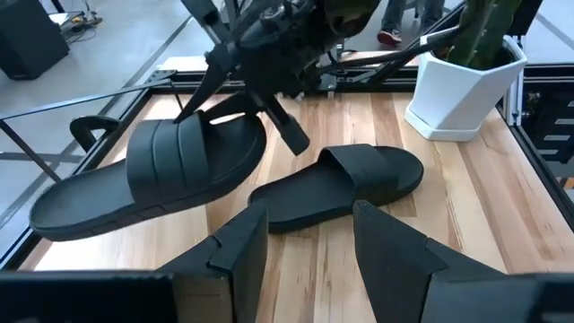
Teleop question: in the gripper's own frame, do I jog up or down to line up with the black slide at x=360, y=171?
down
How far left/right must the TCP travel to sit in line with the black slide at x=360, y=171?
right 0.082 metres
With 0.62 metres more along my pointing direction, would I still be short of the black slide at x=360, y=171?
nope
